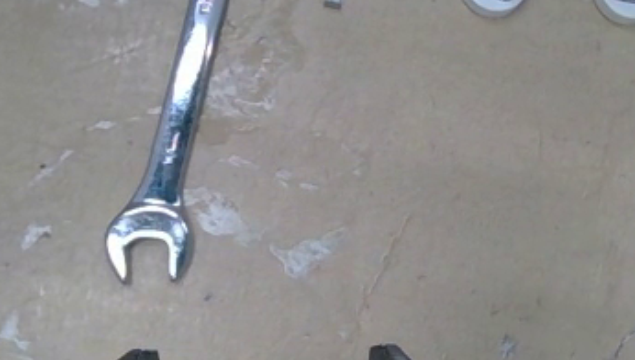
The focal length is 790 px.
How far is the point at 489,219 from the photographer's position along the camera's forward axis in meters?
0.32

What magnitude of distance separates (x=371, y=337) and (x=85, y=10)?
17.6 cm

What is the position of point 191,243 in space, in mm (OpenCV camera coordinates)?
(-50, 25, 310)

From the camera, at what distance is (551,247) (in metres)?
0.32

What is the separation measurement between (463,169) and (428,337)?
0.224 ft

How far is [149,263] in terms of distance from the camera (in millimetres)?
308

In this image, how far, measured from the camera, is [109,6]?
1.069 feet

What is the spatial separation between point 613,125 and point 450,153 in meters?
0.07

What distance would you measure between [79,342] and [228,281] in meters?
0.06

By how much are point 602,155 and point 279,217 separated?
0.13 m

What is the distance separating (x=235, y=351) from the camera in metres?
0.30

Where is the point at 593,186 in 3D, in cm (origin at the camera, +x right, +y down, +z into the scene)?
(11.2, 0.3, 32.1)

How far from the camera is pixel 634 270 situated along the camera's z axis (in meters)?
0.32

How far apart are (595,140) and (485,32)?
63 millimetres

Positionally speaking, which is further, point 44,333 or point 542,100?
point 542,100

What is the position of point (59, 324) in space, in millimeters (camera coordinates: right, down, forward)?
(-100, 56, 302)

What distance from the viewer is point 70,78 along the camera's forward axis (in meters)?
0.32

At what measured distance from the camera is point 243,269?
1.014 feet

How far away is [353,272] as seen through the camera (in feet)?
1.02
